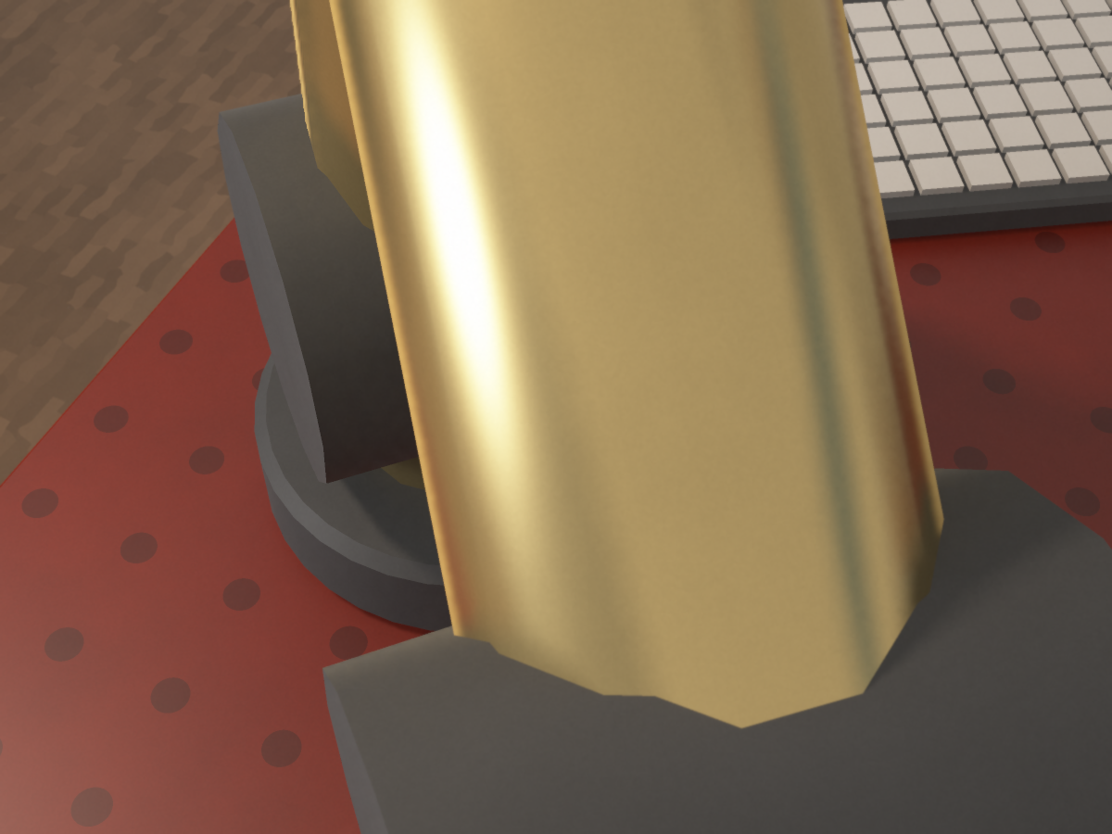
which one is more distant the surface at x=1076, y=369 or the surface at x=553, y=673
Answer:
surface at x=1076, y=369
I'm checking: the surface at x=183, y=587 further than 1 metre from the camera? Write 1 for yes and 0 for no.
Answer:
0
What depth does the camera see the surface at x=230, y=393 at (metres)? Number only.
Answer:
0.484
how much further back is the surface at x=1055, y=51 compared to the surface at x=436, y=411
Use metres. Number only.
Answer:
0.375
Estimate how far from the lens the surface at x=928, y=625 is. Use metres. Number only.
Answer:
0.197
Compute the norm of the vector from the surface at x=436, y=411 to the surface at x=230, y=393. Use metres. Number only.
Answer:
0.292
